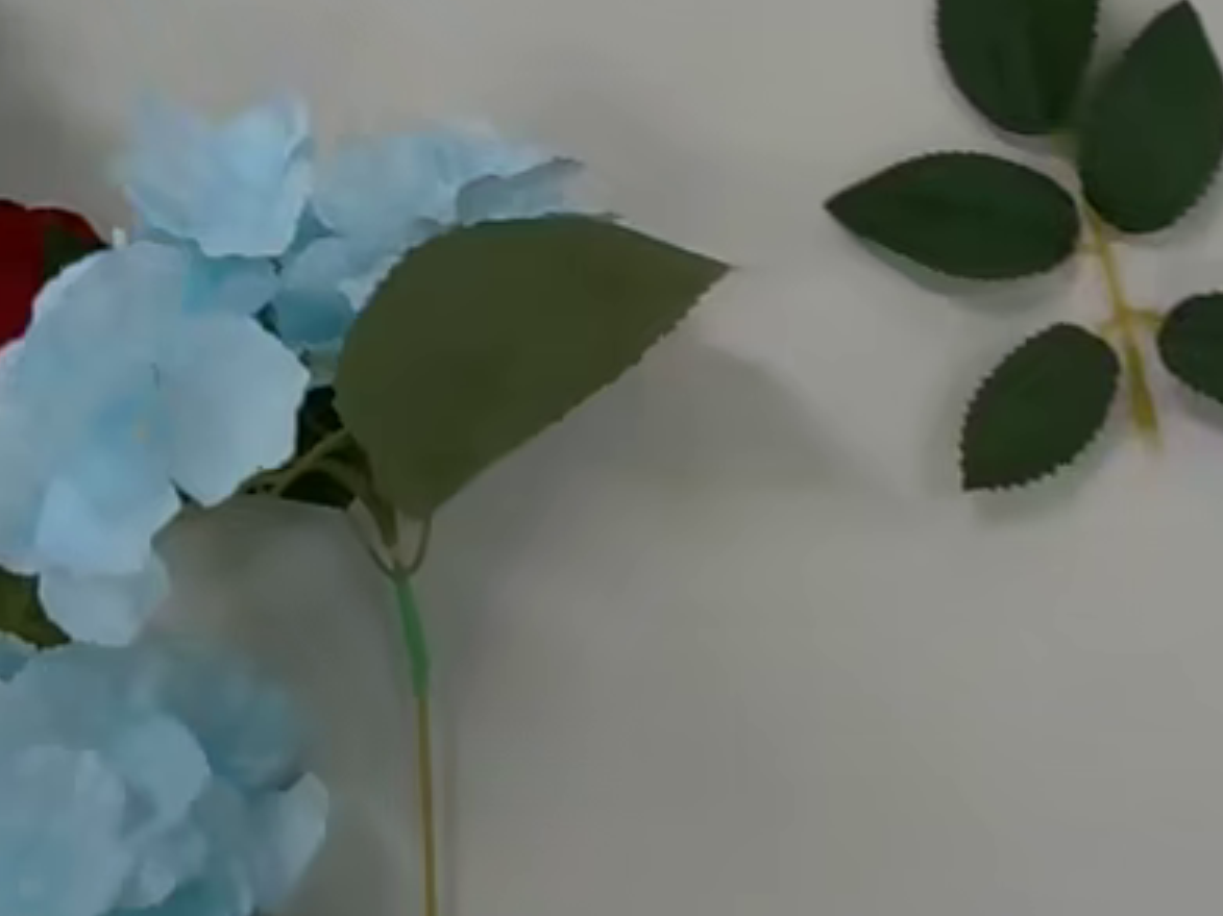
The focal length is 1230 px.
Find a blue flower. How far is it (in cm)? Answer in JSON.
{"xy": [120, 389], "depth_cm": 25.3}
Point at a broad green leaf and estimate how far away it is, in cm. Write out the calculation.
Location: (964, 214)
Endpoints: (830, 200), (1076, 227)
Apparent size = √((1076 - 830)² + (227 - 200)²) = 247 px
True size ≈ 5.9 cm
Distance from the camera = focal length × true size / apparent size = 1230 × 5.9 / 247 = 29.4 cm
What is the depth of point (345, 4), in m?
0.37
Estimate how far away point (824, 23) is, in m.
0.32
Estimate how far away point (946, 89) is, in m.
0.31
